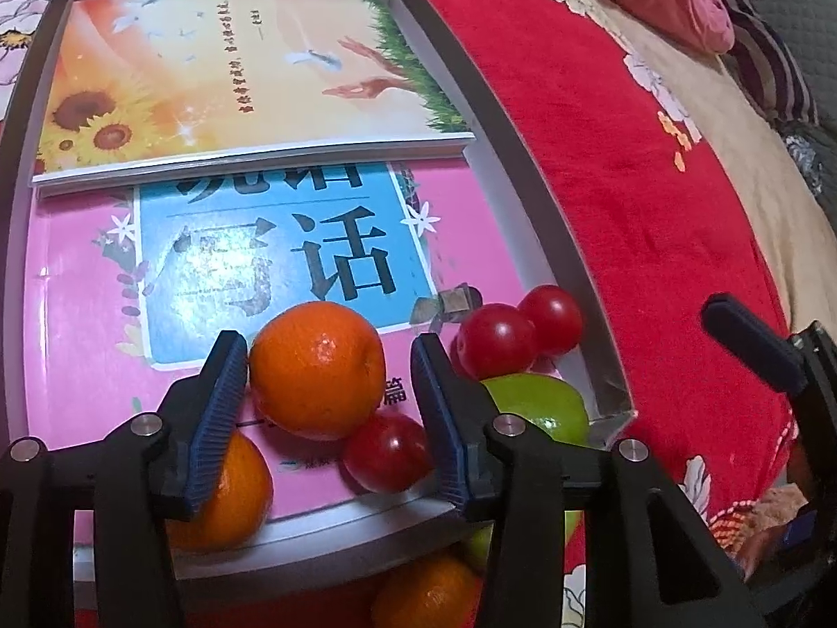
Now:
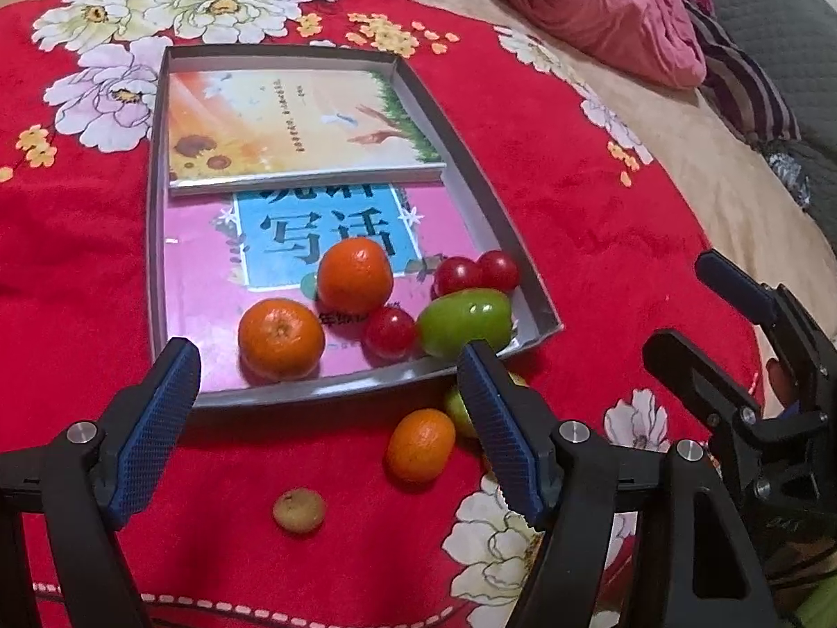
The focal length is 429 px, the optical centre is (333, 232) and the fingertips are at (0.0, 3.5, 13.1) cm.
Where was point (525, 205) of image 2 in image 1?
[580, 199]
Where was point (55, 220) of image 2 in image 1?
out of view
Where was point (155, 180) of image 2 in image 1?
[8, 173]
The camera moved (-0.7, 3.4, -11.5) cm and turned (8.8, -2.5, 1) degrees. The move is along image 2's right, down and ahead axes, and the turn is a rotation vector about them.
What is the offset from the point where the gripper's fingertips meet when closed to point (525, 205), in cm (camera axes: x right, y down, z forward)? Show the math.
In image 1: (580, 199)
Lens distortion: too large to triangulate
Depth: about 32.8 cm
Right of the camera: about 15.8 cm
Down from the camera: about -2.2 cm
Offset = (right, down, depth) - fingertips = (15.8, -2.2, 32.8) - (0.0, 3.5, 13.1) = (15.8, -5.7, 19.7) cm
If I closed now, would that point be between the fingertips? no
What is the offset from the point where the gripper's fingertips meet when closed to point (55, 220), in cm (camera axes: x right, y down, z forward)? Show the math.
In image 1: out of view, so can't triangulate
Depth: about 23.2 cm
Right of the camera: about -17.7 cm
Down from the camera: about -0.8 cm
Offset = (right, down, depth) - fingertips = (-17.7, -0.8, 23.2) - (0.0, 3.5, 13.1) = (-17.7, -4.3, 10.1) cm
If I closed now, would that point be between the fingertips? no
